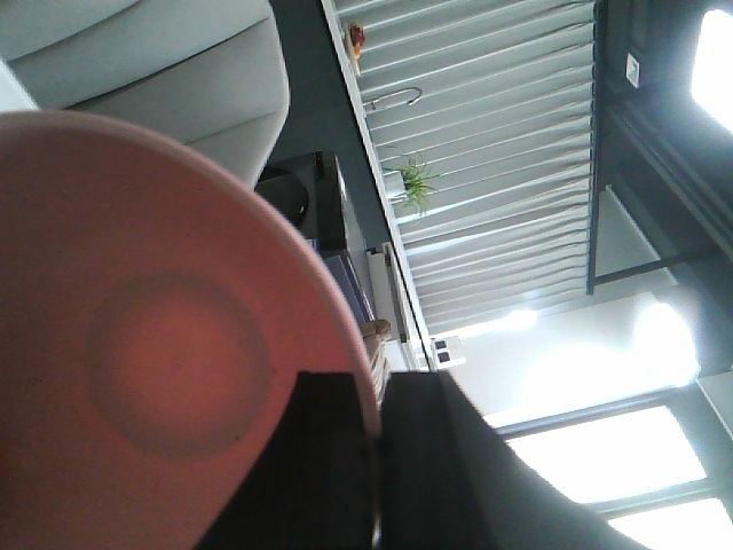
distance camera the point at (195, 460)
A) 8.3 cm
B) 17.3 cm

B)

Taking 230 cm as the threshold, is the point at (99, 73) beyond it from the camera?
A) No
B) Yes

A)

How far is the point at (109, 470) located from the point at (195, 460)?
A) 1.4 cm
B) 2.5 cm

B)

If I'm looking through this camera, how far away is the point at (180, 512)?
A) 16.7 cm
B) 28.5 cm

A)

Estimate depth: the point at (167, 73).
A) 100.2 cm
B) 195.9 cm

A)

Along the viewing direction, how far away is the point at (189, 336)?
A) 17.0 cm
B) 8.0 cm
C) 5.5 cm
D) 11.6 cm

A)

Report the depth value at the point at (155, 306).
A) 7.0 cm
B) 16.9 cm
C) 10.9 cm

B)

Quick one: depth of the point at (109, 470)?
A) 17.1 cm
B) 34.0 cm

A)

